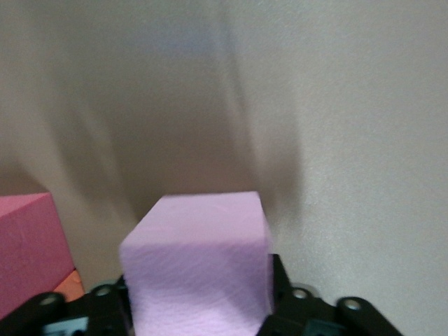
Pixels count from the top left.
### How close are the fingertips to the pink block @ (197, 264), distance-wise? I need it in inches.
2.2

